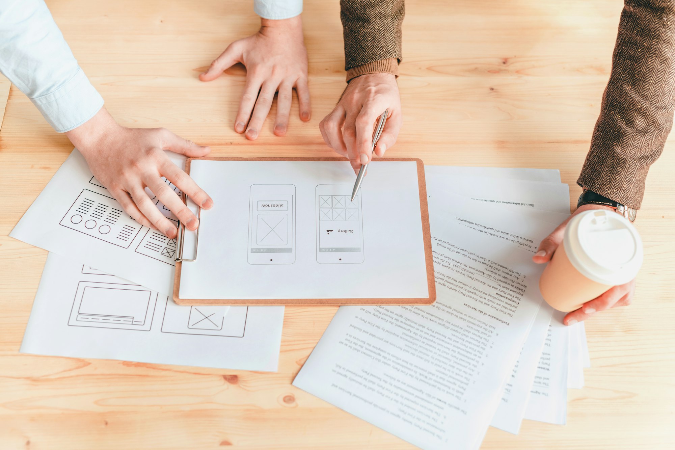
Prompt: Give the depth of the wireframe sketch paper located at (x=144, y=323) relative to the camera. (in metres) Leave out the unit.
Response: 0.602

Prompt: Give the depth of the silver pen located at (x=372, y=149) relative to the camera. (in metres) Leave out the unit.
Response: 0.682

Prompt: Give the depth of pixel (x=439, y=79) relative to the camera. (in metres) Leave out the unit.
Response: 0.795

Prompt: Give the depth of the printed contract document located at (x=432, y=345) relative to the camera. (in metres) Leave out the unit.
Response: 0.602

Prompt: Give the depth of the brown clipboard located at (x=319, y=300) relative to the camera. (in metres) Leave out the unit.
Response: 0.618

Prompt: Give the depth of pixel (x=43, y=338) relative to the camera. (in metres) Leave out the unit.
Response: 0.591

